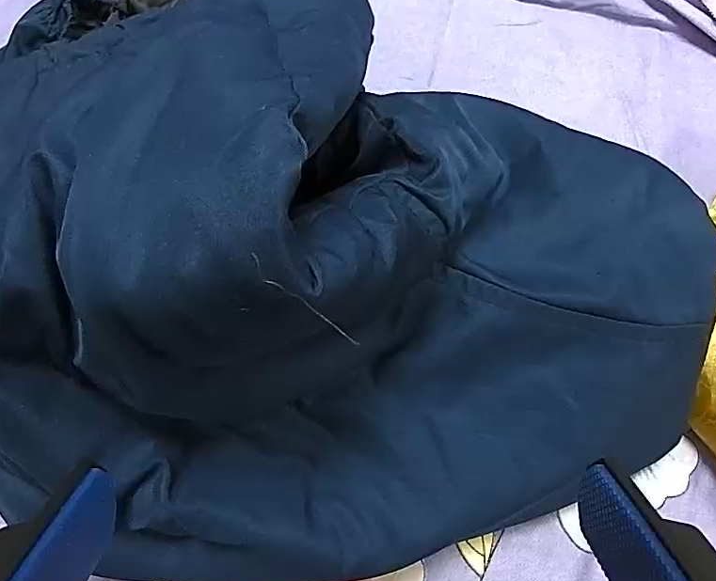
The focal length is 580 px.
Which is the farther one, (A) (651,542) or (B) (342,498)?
(B) (342,498)

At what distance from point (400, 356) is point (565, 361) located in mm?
79

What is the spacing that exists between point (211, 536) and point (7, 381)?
0.334 feet

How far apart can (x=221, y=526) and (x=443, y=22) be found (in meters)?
0.40

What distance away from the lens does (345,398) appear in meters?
0.25

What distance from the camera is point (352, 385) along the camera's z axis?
0.25 meters

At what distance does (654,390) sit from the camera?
0.27m

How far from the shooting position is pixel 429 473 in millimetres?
252

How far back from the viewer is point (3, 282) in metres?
0.15

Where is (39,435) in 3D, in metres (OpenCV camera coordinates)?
(-0.111, 0.051, 0.176)

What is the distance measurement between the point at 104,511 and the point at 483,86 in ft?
1.30

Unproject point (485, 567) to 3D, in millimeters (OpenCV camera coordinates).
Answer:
(78, 167, 318)

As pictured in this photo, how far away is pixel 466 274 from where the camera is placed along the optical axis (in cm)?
25.7

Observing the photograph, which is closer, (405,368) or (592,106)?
(405,368)

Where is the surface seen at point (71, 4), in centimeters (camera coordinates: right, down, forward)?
(-20.2, -20.6, 34.0)

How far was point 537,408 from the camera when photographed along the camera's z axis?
257 millimetres

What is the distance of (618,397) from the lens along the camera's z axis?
26.0 centimetres

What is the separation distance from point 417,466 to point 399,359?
49 mm

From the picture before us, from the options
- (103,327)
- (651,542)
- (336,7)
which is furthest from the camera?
(336,7)

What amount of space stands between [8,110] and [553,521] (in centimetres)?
39.1

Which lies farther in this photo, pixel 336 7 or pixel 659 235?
pixel 659 235

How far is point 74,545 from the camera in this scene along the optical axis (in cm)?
9.0

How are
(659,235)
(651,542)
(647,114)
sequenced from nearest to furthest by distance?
(651,542), (659,235), (647,114)
